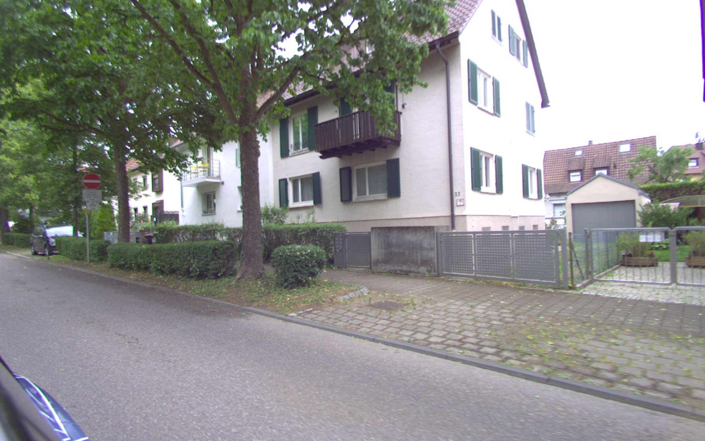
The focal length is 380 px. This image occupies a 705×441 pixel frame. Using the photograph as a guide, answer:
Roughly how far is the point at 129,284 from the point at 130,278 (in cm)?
67

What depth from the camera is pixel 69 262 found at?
15.4 m

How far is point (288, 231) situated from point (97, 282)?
5.75 metres

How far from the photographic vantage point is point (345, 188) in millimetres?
15166

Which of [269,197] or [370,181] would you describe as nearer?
[370,181]

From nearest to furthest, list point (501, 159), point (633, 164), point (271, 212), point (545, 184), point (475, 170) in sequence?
point (475, 170)
point (501, 159)
point (271, 212)
point (545, 184)
point (633, 164)

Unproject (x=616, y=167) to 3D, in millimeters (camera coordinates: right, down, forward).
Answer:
(23122, -4487, 33223)

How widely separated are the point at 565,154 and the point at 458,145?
31778 millimetres

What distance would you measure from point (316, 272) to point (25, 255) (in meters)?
22.6

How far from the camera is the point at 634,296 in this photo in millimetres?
6652

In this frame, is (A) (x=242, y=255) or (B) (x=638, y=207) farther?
(B) (x=638, y=207)

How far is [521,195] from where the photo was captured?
15.6 m

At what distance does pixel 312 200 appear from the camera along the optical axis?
17170mm

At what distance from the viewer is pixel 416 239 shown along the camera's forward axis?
9.63 m

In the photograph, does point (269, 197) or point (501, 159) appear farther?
point (269, 197)

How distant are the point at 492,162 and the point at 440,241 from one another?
587cm

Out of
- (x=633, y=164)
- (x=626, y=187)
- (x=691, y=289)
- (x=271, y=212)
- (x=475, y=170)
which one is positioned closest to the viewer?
(x=691, y=289)

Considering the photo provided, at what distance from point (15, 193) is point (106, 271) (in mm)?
19268

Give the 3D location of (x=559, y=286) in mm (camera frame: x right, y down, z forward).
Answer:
(4190, 1294, 7654)

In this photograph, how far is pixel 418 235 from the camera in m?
9.60

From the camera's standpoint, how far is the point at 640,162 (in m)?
27.0

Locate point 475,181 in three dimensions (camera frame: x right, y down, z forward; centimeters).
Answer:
(399, -122, 1223)

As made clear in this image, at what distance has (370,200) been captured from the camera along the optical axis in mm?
14535
